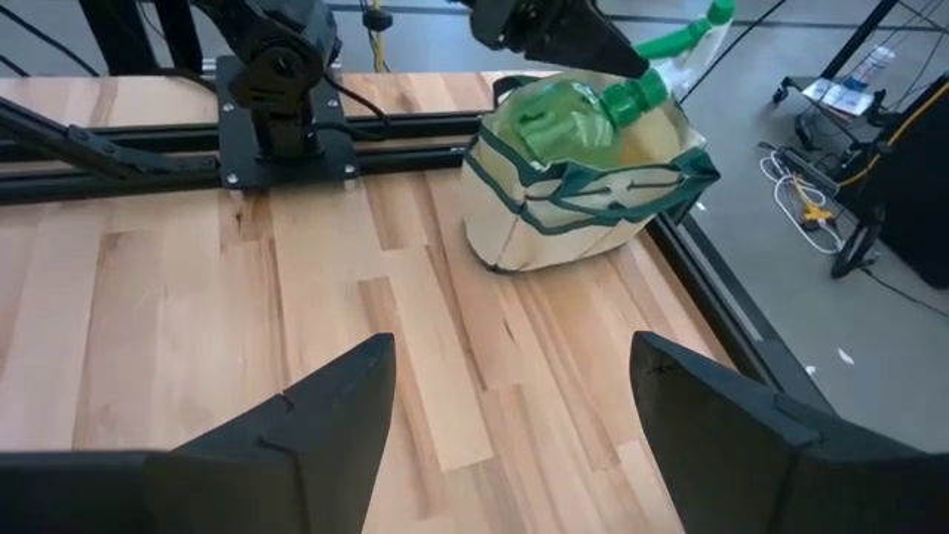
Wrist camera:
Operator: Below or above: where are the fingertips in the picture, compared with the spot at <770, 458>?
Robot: above
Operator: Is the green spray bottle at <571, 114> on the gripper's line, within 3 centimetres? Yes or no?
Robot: no
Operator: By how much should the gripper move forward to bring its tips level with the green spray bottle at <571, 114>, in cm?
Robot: roughly 29.9 centimetres
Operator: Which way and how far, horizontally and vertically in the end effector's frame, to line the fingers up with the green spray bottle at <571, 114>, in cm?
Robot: 6.7 centimetres right, 3.6 centimetres up
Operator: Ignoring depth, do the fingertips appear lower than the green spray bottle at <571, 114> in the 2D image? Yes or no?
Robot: yes
